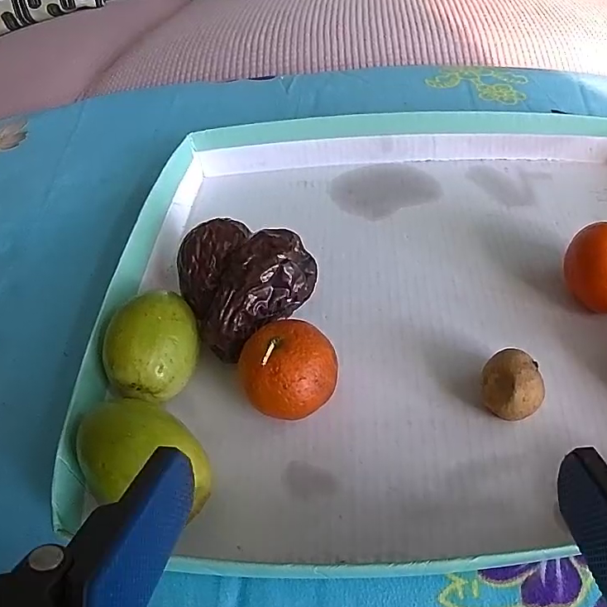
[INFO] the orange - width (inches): 1.4
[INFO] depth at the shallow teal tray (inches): 9.5
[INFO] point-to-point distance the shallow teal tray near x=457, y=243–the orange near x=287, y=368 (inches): 4.5
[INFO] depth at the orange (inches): 6.5
